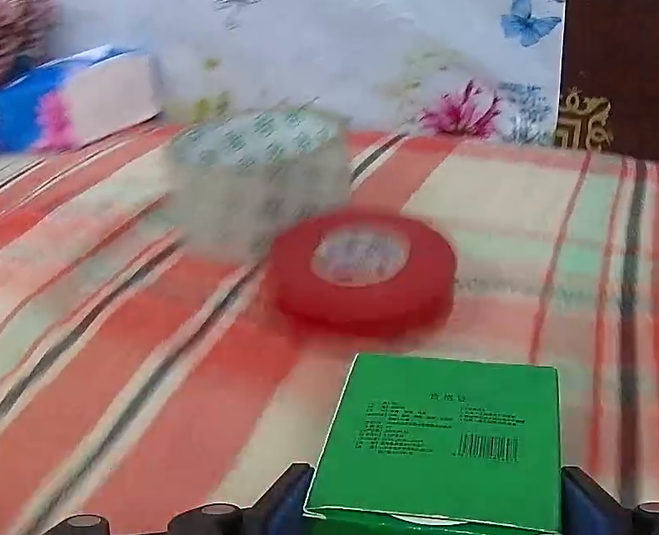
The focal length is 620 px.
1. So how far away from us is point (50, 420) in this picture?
18 centimetres from the camera.
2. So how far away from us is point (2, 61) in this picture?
45 centimetres from the camera.
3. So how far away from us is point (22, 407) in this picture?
19 centimetres from the camera.
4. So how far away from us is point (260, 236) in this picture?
26 centimetres from the camera.
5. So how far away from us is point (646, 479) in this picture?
14 centimetres from the camera.
